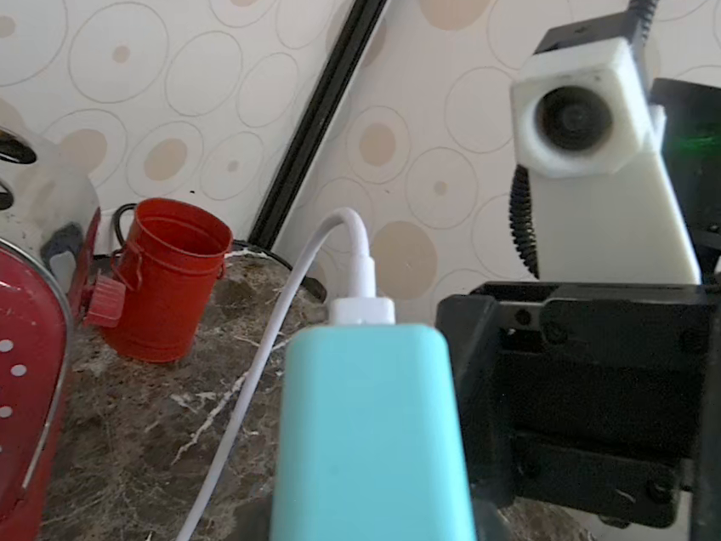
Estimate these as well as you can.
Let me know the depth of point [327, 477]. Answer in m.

0.077 meters

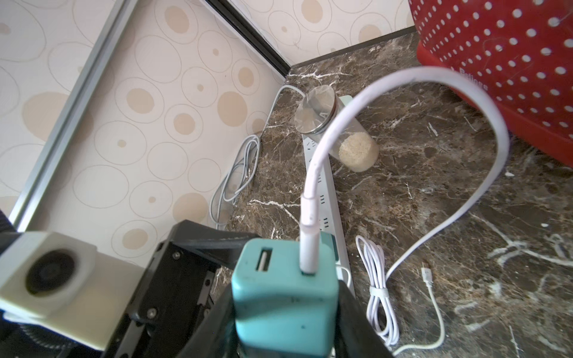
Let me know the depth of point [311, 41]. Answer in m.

0.584 meters

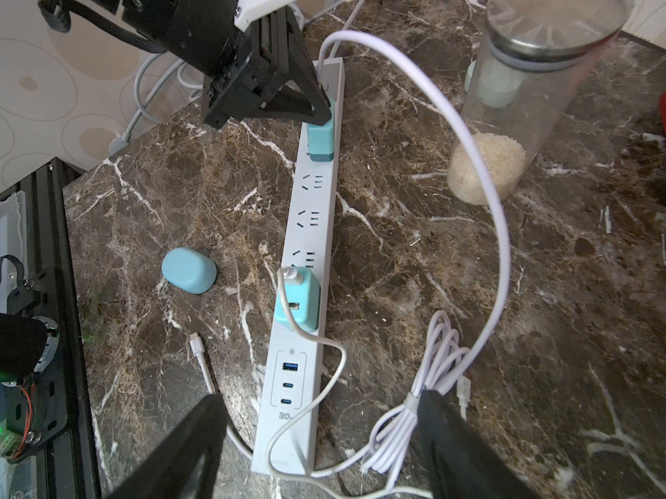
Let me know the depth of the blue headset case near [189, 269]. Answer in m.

0.288 meters

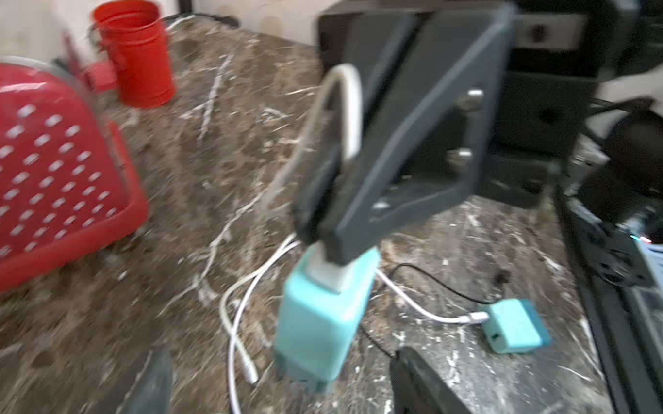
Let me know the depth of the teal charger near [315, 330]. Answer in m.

0.110 meters

